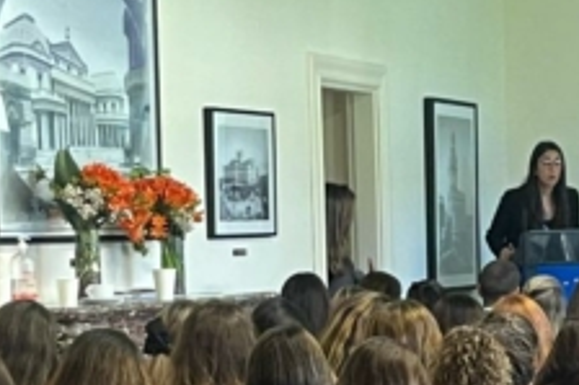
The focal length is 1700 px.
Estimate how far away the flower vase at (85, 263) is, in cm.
697.7
